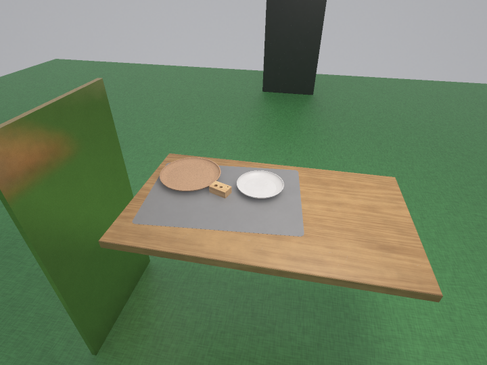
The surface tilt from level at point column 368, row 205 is 0°.
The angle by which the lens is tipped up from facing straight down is 55°.
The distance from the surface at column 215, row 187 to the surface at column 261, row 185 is 16.7 cm.
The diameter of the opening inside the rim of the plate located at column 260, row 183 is 16.1 cm.
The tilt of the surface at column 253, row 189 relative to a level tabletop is 0°.
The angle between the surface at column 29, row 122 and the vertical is 0°.
